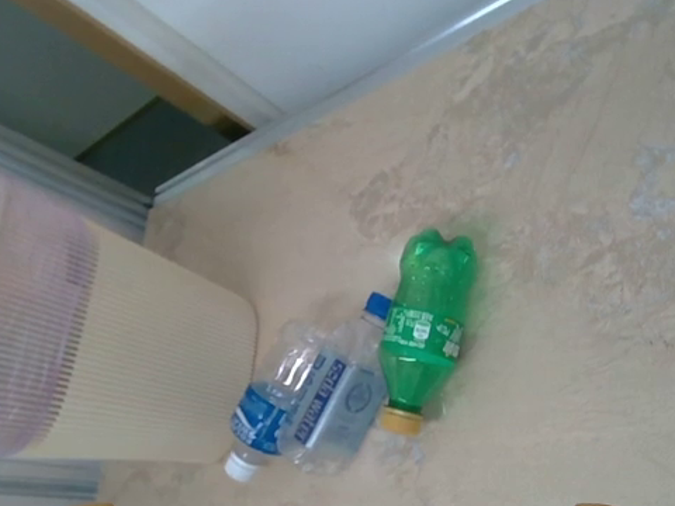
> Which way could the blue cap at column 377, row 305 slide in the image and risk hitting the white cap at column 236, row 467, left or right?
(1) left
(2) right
1
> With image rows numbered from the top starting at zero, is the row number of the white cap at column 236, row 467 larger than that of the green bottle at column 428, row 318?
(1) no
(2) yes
2
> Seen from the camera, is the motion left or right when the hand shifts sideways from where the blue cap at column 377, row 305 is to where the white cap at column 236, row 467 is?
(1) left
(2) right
1
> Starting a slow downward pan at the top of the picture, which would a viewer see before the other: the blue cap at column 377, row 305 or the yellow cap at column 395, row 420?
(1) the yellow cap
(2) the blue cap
2
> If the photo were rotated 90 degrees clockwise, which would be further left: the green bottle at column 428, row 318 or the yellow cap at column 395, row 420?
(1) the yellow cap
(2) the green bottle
1
